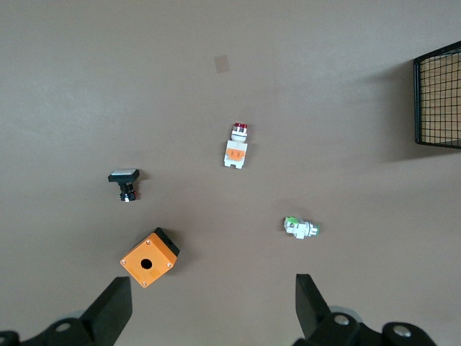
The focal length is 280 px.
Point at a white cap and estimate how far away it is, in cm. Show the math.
Pixel: (124, 184)
Endpoints: (123, 169), (123, 201)
Size in the image = 201 − 169 = 32 px
Physical size ≈ 6.3 cm
Distance = focal length × physical size ÷ size in the image = 280 × 6.3 ÷ 32 = 55.1 cm
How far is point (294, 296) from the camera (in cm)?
60.2
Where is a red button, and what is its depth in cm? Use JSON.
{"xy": [237, 146], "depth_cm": 51.6}
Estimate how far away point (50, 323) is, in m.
0.628
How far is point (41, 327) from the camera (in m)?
0.631
